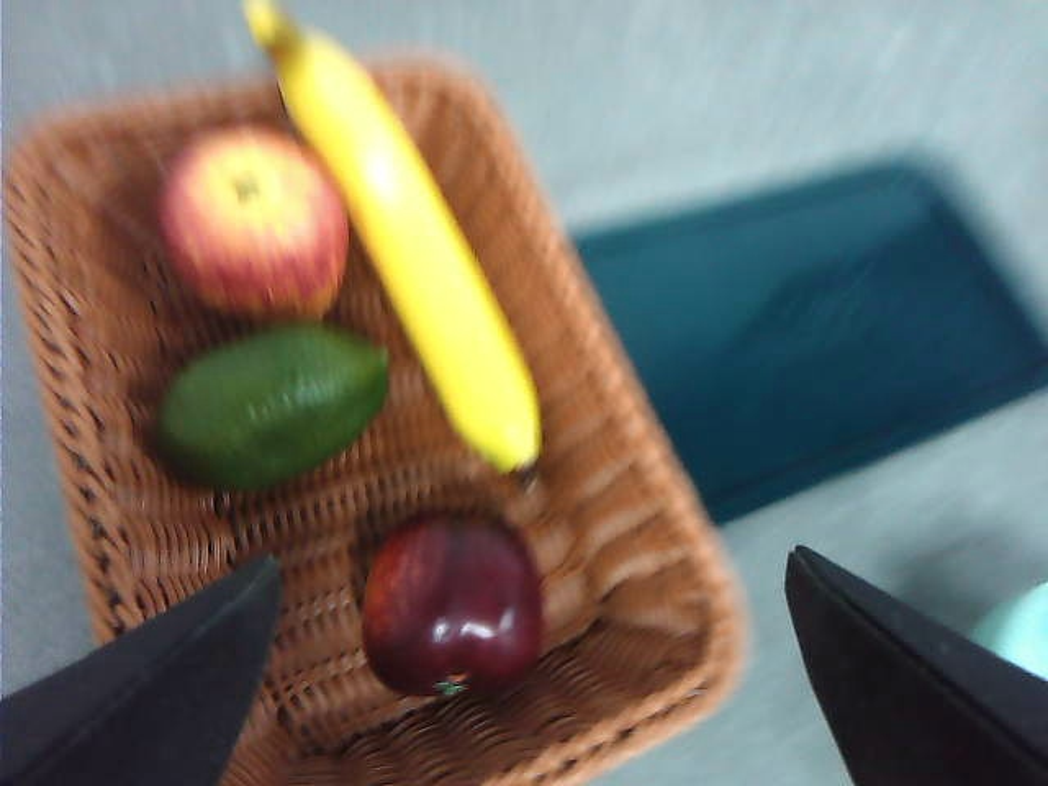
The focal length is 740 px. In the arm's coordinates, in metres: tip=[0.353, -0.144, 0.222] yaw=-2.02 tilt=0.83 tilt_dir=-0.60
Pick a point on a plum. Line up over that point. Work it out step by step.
Plum: pixel (454, 601)
Spot straight below the gripper: (475, 666)
Error right in the picture ≈ -0.008 m
Error up in the picture ≈ 0.019 m
Picture right, in the arm's axes = (cos(yaw), sin(yaw)) = (cos(-2.02), sin(-2.02)) = (-0.434, -0.901)
Picture up, in the arm's axes = (-sin(yaw), cos(yaw)) = (0.901, -0.434)
Move = error right × picture right + error up × picture up = -0.008 × (-0.434, -0.901) + 0.019 × (0.901, -0.434) = (0.021, -0.001) m
Target = tip + move = (0.353, -0.144) + (0.021, -0.001) = (0.374, -0.145) m
Distance to move = √(0.021² + (-0.001)²) = 0.021 m
Lined up already (within 0.02 m)? 0.021 ≥ 0.02, so no
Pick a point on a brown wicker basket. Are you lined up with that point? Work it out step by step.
Brown wicker basket: pixel (72, 426)
Spot straight below the gripper: (475, 666)
Error right in the picture ≈ -0.136 m
Error up in the picture ≈ 0.073 m
Picture right, in the arm's axes = (cos(yaw), sin(yaw)) = (cos(-2.02), sin(-2.02)) = (-0.434, -0.901)
Picture up, in the arm's axes = (-sin(yaw), cos(yaw)) = (0.901, -0.434)
Move = error right × picture right + error up × picture up = -0.136 × (-0.434, -0.901) + 0.073 × (0.901, -0.434) = (0.125, 0.091) m
Target = tip + move = (0.353, -0.144) + (0.125, 0.091) = (0.478, -0.053) m
Distance to move = √(0.125² + 0.091²) = 0.155 m
Lined up (within 0.02 m)? 0.155 ≥ 0.02, so no
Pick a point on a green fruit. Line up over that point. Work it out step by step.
Green fruit: pixel (271, 406)
Spot straight below the gripper: (475, 666)
Error right in the picture ≈ -0.075 m
Error up in the picture ≈ 0.085 m
Picture right, in the arm's axes = (cos(yaw), sin(yaw)) = (cos(-2.02), sin(-2.02)) = (-0.434, -0.901)
Picture up, in the arm's axes = (-sin(yaw), cos(yaw)) = (0.901, -0.434)
Move = error right × picture right + error up × picture up = -0.075 × (-0.434, -0.901) + 0.085 × (0.901, -0.434) = (0.109, 0.031) m
Target = tip + move = (0.353, -0.144) + (0.109, 0.031) = (0.462, -0.113) m
Distance to move = √(0.109² + 0.031²) = 0.113 m
Lined up already (within 0.02 m)? 0.113 ≥ 0.02, so no
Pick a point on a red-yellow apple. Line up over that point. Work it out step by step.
Red-yellow apple: pixel (256, 221)
Spot straight below the gripper: (475, 666)
Error right in the picture ≈ -0.086 m
Error up in the picture ≈ 0.149 m
Picture right, in the arm's axes = (cos(yaw), sin(yaw)) = (cos(-2.02), sin(-2.02)) = (-0.434, -0.901)
Picture up, in the arm's axes = (-sin(yaw), cos(yaw)) = (0.901, -0.434)
Move = error right × picture right + error up × picture up = -0.086 × (-0.434, -0.901) + 0.149 × (0.901, -0.434) = (0.172, 0.013) m
Target = tip + move = (0.353, -0.144) + (0.172, 0.013) = (0.525, -0.131) m
Distance to move = √(0.172² + 0.013²) = 0.172 m
Lined up already (within 0.02 m)? 0.172 ≥ 0.02, so no
